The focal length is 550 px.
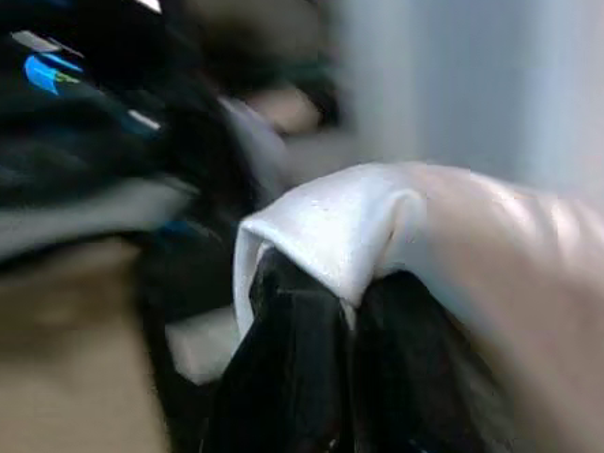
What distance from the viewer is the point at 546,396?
7.9 centimetres

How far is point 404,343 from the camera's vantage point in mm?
68

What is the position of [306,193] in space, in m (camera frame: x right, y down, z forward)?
(0.001, -0.006, 0.092)

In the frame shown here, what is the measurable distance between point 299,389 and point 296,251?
0.080ft

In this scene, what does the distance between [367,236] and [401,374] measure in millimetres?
22

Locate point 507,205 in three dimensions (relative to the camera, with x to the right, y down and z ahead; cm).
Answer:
(3.3, -0.3, 9.0)

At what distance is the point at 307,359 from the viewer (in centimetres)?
6.5

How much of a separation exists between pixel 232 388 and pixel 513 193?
6.1 cm

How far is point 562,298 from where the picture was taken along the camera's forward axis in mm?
96

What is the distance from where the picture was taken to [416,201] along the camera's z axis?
8.0cm

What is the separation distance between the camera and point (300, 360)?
0.212 feet

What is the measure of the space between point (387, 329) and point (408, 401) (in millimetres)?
11

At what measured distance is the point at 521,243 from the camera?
0.090m

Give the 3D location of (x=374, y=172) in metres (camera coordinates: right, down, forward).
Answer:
(0.012, -0.009, 0.089)

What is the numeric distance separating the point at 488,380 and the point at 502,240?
0.030 metres

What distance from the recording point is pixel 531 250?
91 millimetres

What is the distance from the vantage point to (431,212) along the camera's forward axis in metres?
0.080
